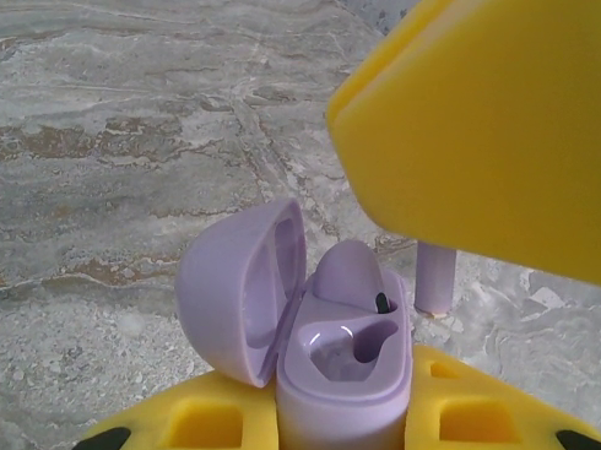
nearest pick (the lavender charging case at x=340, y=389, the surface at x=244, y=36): lavender charging case at x=340, y=389
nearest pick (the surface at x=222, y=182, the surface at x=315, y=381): surface at x=315, y=381
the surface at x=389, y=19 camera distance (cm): 67.1
